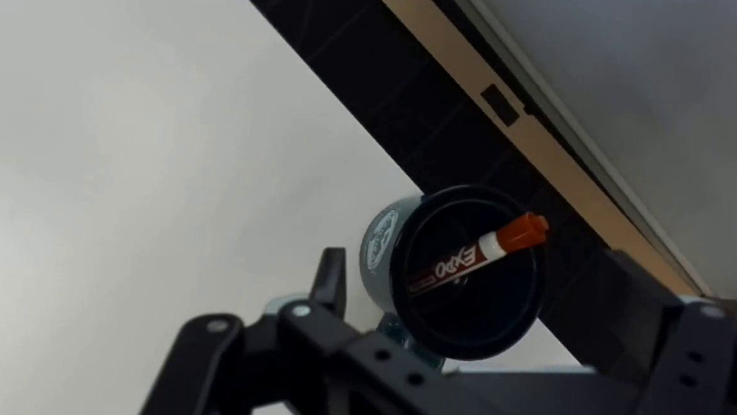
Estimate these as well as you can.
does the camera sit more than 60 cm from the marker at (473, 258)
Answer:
no
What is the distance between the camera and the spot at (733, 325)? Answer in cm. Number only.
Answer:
10.8
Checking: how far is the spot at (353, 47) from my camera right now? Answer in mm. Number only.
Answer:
1140
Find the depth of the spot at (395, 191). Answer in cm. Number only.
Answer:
35.4
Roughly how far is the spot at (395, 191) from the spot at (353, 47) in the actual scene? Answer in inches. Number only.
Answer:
34.4
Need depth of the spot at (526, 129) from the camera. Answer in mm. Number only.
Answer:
1275
